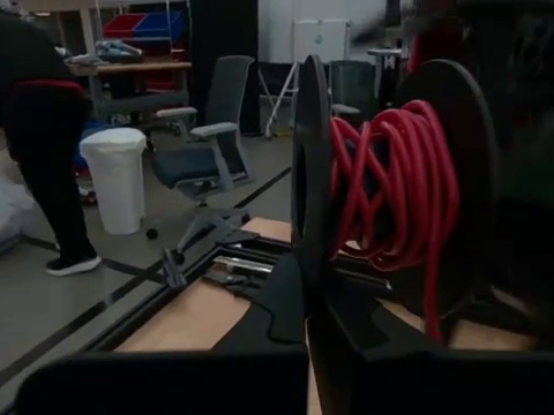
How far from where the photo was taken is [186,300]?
53.9 centimetres

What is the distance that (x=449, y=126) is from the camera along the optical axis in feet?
0.34

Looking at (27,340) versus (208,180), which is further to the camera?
(208,180)

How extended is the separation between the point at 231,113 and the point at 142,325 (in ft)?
5.49

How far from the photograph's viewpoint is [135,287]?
6.278ft

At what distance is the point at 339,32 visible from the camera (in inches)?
173.78

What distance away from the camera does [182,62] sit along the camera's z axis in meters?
3.83

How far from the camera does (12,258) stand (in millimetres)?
2172

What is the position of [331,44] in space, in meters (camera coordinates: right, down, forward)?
(0.658, -1.961, 4.491)

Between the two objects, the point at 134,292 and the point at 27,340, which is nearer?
the point at 27,340

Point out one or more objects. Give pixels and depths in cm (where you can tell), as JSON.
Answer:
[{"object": "dark two-disc spool", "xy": [468, 173], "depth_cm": 9.9}, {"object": "person", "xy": [30, 115]}]

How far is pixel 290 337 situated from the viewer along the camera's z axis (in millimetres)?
62

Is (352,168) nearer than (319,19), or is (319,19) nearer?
(352,168)

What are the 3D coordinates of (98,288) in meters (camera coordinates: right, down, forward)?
(-0.919, 0.419, 1.905)

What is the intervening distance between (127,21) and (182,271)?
5118 millimetres

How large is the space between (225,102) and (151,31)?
3252 millimetres

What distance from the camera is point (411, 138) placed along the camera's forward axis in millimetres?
100

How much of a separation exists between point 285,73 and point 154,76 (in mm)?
1682
